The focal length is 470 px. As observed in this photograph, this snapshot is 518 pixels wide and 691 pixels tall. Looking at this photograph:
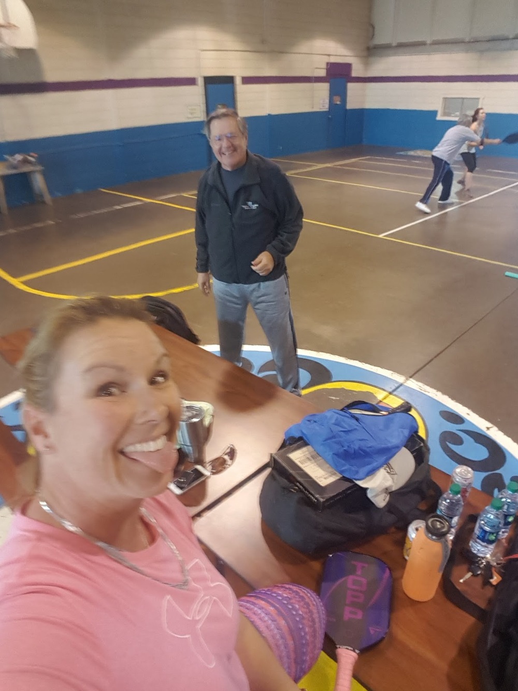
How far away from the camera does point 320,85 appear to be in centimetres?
1470

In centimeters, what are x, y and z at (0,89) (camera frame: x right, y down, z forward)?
(-470, -464, 860)

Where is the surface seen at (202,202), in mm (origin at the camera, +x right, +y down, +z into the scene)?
(-337, -854, 2840)

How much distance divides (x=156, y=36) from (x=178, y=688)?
12.6 m

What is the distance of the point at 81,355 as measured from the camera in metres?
0.88

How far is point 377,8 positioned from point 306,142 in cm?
472

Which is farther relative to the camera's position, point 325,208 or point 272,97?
point 272,97

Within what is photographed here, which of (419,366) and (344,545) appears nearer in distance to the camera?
(344,545)

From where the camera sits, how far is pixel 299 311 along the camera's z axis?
4766mm

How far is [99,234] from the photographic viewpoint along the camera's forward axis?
7.38 m

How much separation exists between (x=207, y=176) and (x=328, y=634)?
7.81ft

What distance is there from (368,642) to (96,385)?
0.96 meters

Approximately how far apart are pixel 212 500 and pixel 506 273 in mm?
5118

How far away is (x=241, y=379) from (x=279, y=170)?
49.5 inches

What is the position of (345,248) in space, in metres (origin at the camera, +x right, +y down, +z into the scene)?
(1.19, -1.34, 6.51)

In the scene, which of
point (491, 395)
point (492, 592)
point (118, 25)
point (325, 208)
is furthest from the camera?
point (118, 25)

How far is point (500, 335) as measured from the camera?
166 inches

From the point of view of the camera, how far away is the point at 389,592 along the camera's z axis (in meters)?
1.33

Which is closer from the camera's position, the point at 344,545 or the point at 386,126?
the point at 344,545

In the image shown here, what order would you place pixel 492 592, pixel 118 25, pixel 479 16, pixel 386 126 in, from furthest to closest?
pixel 386 126, pixel 479 16, pixel 118 25, pixel 492 592

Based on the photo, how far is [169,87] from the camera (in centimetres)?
1131

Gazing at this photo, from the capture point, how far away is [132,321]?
3.30ft

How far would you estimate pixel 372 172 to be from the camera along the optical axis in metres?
11.5
